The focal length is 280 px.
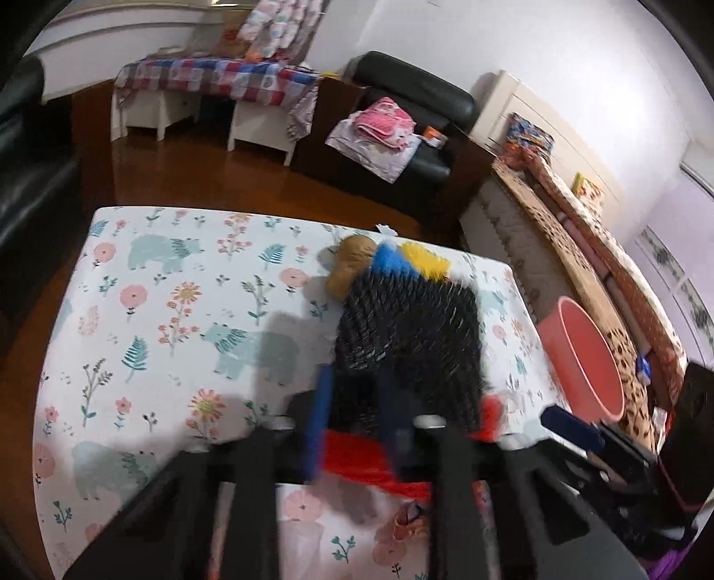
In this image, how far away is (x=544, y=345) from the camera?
30.5 centimetres

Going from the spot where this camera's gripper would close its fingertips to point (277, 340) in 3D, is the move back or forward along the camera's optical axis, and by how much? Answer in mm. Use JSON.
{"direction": "forward", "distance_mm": 52}

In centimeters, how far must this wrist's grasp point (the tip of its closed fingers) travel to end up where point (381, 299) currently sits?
4.2

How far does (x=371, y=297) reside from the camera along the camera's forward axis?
0.145 meters

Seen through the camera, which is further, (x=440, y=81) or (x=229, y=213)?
(x=440, y=81)

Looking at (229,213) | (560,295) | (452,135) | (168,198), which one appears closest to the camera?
(229,213)

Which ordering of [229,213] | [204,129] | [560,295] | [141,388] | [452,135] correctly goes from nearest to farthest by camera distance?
[141,388], [229,213], [560,295], [452,135], [204,129]

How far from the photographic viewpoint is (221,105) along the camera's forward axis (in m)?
1.346

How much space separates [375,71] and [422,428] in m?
1.848

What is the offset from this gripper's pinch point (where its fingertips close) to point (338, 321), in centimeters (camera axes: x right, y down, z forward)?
(-1.2, -2.1, 8.0)

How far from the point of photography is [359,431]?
11.2 cm

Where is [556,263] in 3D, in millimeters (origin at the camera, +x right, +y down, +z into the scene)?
(640, -127, 697)

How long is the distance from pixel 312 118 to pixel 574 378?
4.396 feet

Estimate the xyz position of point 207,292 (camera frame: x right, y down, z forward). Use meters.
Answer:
(-0.108, -0.008, 0.181)

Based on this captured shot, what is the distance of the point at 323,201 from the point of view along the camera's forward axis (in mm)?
1231

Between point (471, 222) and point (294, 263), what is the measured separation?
1.283 meters

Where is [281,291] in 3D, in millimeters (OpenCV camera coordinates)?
(-56, -9, 207)

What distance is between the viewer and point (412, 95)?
1292mm

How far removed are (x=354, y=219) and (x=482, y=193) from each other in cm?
67.5

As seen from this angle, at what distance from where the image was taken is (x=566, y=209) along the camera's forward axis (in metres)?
0.933

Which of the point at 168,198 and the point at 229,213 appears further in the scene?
the point at 168,198

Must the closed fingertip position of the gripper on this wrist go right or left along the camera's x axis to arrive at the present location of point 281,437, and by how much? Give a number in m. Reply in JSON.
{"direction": "left", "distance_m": 0.021}

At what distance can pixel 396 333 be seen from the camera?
0.134m

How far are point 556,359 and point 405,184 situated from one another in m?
1.177

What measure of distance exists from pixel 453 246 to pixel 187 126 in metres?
1.890

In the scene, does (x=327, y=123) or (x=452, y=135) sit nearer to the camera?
(x=327, y=123)

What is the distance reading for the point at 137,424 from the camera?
0.359 feet
